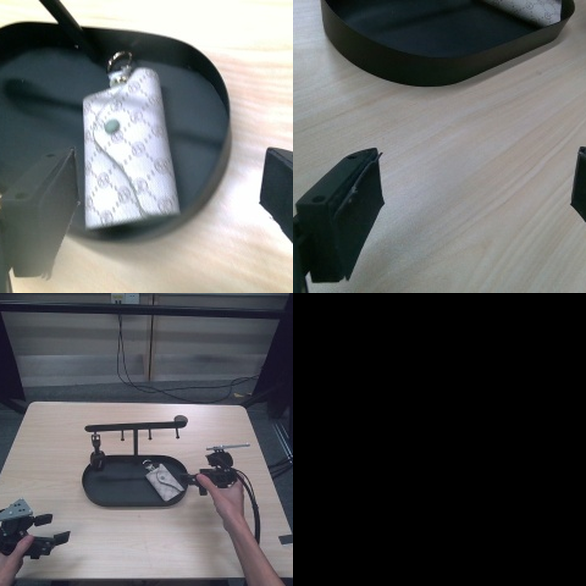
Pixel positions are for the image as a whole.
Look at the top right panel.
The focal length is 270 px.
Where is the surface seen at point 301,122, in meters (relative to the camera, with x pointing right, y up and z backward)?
(-0.085, 0.015, -0.168)

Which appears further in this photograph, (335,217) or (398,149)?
(398,149)

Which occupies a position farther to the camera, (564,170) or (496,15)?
(496,15)

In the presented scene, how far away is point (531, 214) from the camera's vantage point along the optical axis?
17.0 cm

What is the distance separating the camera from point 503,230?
0.16 meters

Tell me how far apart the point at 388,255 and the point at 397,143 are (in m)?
0.07

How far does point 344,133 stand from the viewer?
17.0cm

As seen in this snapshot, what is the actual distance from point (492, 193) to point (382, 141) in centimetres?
7.9

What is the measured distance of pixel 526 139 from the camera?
0.673ft

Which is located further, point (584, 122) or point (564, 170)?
point (584, 122)

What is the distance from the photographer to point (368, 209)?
0.09 meters

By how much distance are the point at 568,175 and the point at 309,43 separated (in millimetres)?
220

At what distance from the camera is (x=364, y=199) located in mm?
84

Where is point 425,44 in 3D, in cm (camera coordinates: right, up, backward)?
(-1.2, 9.1, -23.8)

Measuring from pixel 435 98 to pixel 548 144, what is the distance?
0.320 feet

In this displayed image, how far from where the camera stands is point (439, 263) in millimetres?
141

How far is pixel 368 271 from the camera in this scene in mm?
131
